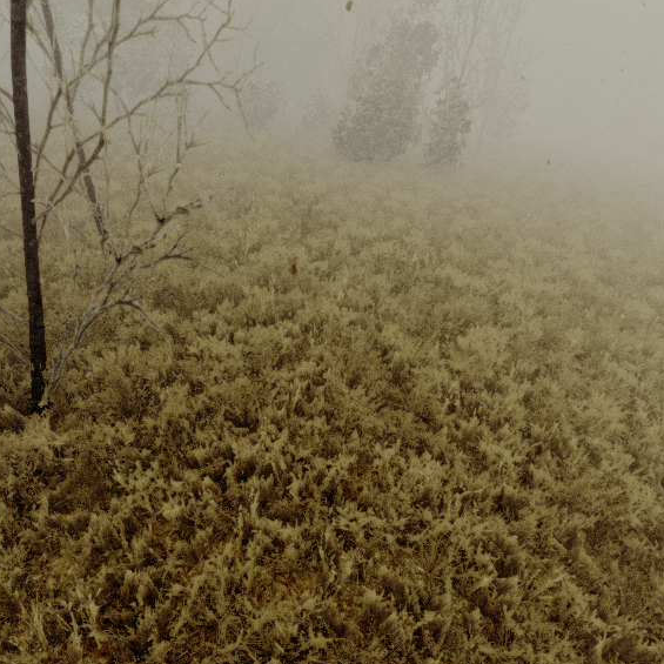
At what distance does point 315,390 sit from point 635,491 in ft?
10.8

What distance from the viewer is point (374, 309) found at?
6478 mm

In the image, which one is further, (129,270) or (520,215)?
(520,215)

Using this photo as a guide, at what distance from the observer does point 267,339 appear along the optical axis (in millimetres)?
4834

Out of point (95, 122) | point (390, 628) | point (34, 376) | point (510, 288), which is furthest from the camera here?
point (95, 122)

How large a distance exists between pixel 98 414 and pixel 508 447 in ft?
14.7

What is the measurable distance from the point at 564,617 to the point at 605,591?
0.38 m

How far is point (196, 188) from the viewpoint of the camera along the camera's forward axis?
38.1 ft

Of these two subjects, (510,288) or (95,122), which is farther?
(95,122)

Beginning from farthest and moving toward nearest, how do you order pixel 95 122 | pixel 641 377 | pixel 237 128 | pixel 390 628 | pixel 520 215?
pixel 237 128 → pixel 95 122 → pixel 520 215 → pixel 641 377 → pixel 390 628

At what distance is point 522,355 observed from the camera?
550cm

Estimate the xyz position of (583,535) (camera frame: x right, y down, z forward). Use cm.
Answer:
(214, 173, 323)

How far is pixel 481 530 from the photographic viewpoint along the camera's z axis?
2953 millimetres

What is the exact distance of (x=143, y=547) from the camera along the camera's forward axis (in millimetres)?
2911

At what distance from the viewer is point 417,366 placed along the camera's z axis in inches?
191

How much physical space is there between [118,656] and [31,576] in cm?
107

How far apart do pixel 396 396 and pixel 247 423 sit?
1.95 m

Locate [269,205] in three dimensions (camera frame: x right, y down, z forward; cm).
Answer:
(-163, -332, 981)

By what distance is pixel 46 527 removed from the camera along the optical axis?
3.03m

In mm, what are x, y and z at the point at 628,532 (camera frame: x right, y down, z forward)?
(2696, 1830, 3455)
